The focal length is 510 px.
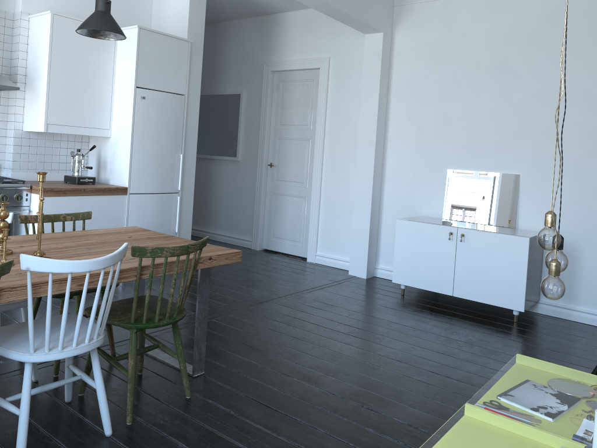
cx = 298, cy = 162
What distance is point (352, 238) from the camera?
18.5 ft

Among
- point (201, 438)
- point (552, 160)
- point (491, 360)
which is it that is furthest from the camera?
point (552, 160)

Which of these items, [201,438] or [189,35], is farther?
[189,35]

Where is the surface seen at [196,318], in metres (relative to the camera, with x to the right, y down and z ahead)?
(-0.57, 0.87, 2.87)

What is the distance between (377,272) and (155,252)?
3716 mm

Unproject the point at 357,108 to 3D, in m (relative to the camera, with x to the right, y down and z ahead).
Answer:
(0.68, -0.62, 5.89)

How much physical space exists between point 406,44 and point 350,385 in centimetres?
376

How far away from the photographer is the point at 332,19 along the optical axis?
20.2 ft

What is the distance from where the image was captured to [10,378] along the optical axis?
271 centimetres

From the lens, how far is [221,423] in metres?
2.41

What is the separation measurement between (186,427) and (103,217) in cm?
264

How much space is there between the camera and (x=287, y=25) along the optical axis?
21.5ft

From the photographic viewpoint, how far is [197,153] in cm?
751

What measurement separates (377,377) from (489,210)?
245 cm

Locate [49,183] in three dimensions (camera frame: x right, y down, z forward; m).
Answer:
(-2.22, 0.18, 4.58)

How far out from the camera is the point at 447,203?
517cm

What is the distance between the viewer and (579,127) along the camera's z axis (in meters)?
4.50

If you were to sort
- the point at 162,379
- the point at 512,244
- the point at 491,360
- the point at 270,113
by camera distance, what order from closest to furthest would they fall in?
the point at 162,379 < the point at 491,360 < the point at 512,244 < the point at 270,113

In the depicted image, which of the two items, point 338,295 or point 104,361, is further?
point 338,295

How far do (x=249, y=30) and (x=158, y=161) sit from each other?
2.77m

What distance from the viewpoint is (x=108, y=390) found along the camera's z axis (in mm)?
2652

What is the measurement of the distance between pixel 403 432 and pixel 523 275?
7.44 feet

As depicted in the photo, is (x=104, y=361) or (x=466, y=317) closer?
(x=104, y=361)
